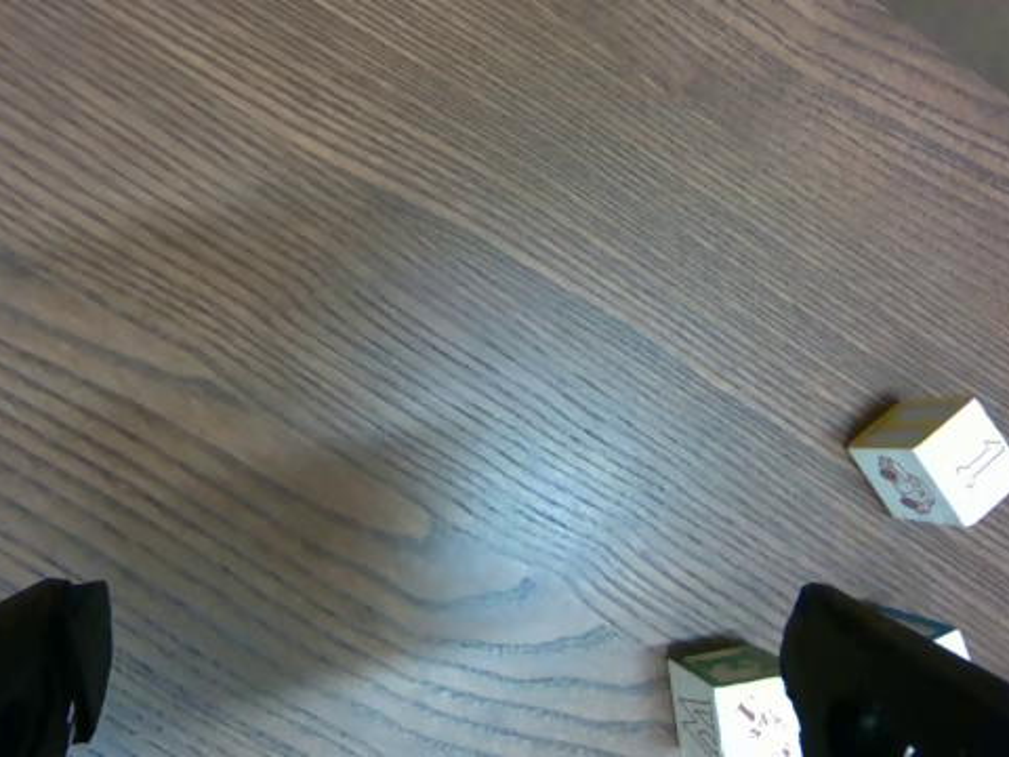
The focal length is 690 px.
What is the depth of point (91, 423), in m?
0.207
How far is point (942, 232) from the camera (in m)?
0.256
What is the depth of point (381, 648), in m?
0.213
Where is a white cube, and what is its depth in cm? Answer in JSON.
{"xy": [934, 455], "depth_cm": 21.2}
